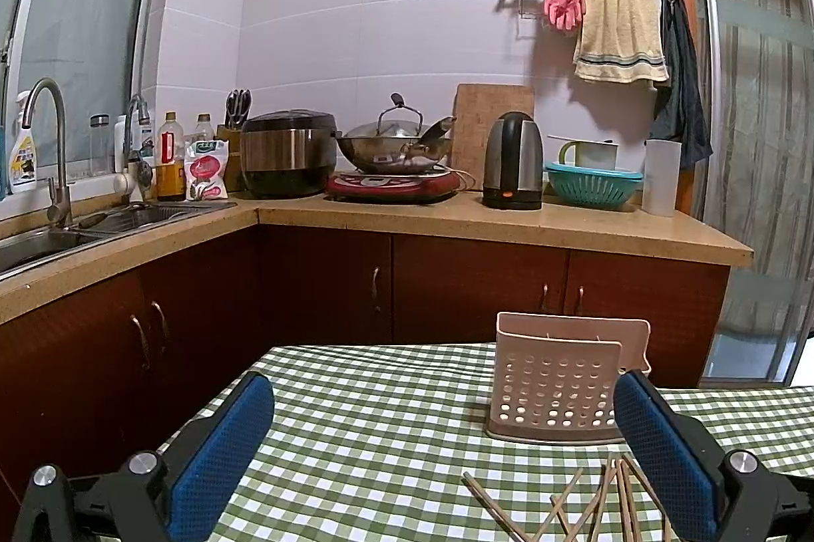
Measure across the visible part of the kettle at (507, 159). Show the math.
Real size ≈ 14.3 cm
Edges: (484, 159), (543, 161)
Size in the image = √((543 - 484)² + (161 - 159)²) = 59 px
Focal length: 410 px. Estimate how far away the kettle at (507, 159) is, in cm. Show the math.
Depth = focal length · real size / size in the image = 410 · 14.3 / 59 = 99.4 cm
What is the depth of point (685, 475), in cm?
6.9
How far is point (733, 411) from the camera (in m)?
0.47
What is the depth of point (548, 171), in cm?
107.9
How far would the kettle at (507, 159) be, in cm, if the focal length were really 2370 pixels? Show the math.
Depth = focal length · real size / size in the image = 2370 · 14.3 / 59 = 574.4 cm
